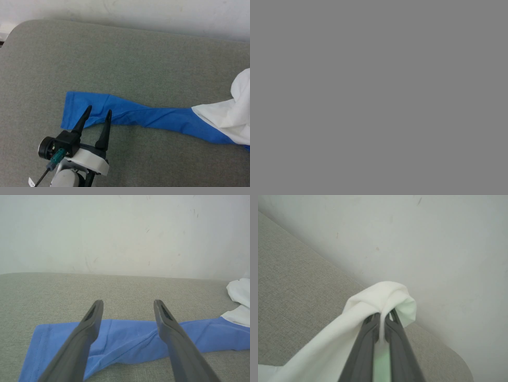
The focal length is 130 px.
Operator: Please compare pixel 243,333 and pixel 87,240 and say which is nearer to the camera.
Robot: Pixel 243,333
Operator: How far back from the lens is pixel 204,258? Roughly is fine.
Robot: 0.55m
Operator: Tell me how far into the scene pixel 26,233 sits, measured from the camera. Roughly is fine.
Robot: 0.47m
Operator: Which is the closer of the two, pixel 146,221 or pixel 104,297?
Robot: Pixel 104,297
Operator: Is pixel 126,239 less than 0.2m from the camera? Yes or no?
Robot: No
